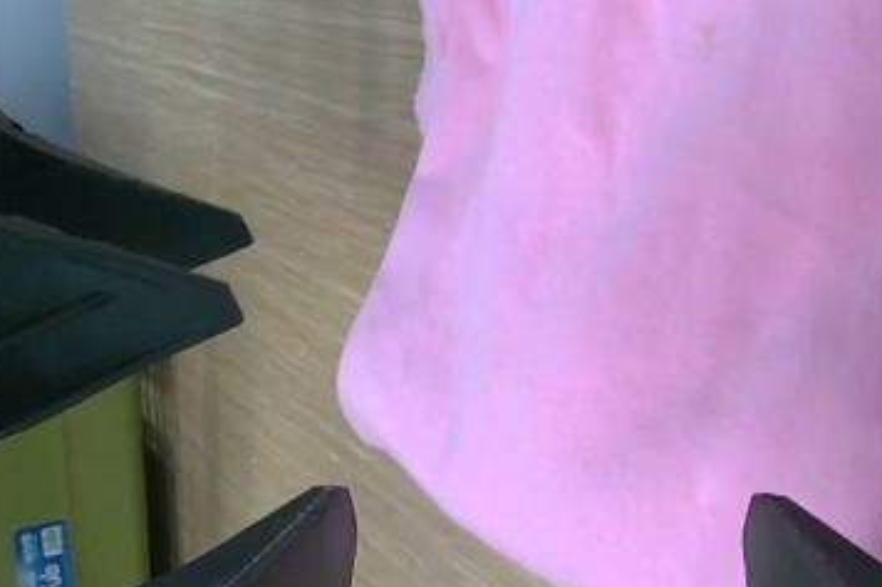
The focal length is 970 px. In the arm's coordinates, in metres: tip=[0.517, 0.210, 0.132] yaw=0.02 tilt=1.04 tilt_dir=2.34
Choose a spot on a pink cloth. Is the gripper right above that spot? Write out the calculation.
Pink cloth: at (868, 157)
Going straight down, the gripper lands at: (751, 456)
Gap right in the image ≈ 0.013 m
Gap up in the image ≈ 0.055 m
Image right, in the arm's axes = (cos(yaw), sin(yaw)) = (cos(0.02), sin(0.02)) = (1.000, 0.020)
Image up, in the arm's axes = (-sin(yaw), cos(yaw)) = (-0.020, 1.000)
Move = gap right · image right + gap up · image up = 0.013 · (1.000, 0.020) + 0.055 · (-0.020, 1.000) = (0.012, 0.055) m
Goal = tip + move = (0.517, 0.210) + (0.012, 0.055) = (0.529, 0.265) m
Distance to move = √(0.012² + 0.055²) = 0.056 m
Lined up (within 0.02 m)? 0.056 ≥ 0.02, so no
